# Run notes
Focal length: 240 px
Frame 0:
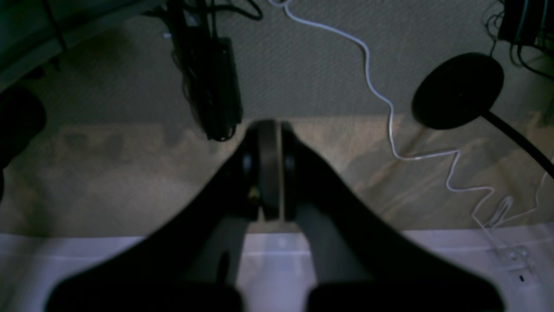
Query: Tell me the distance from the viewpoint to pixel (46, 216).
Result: Estimated at 84.6 centimeters.
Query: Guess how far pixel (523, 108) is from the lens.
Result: 68.3 centimeters from the camera.
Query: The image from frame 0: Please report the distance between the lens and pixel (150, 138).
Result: 66.6 centimeters.
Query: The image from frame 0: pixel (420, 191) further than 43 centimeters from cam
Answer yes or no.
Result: Yes.
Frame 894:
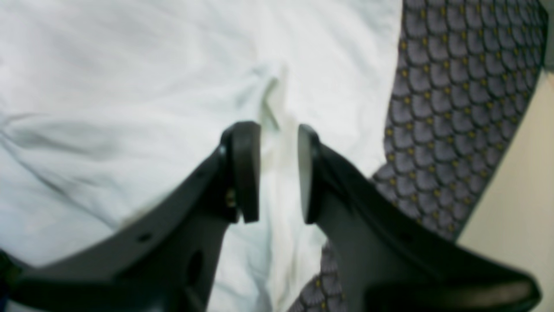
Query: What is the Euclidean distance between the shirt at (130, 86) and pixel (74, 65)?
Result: It comes to 3.7 centimeters.
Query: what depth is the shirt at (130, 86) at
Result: Depth: 17.7 centimeters.
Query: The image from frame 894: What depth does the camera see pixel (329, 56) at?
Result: Looks like 21.8 centimeters.
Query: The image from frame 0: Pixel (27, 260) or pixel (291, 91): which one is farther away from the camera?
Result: Looks like pixel (27, 260).
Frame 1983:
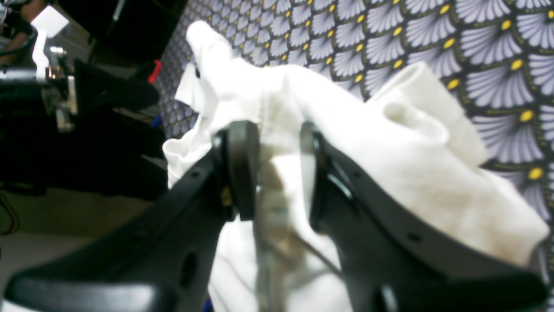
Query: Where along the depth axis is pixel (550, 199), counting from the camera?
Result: Maybe 9.7 centimeters.
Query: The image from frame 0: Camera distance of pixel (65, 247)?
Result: Maybe 93.3 centimeters.
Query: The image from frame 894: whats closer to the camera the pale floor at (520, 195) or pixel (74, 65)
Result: Pixel (74, 65) sits closer.
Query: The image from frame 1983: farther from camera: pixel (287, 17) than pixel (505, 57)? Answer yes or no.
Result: Yes.
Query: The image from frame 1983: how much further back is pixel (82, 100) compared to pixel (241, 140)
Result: Pixel (82, 100) sits 17.2 centimeters further back.
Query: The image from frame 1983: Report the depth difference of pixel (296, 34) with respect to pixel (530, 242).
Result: 14.7 centimeters more distance.
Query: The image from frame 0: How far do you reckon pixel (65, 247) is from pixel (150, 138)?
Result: About 69.1 centimeters.
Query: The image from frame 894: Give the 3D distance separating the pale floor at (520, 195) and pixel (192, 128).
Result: It comes to 44.1 centimeters.
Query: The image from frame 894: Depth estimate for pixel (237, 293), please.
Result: 22.4 centimeters or so.
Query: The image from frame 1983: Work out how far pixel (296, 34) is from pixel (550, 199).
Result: That's roughly 22.2 centimeters.
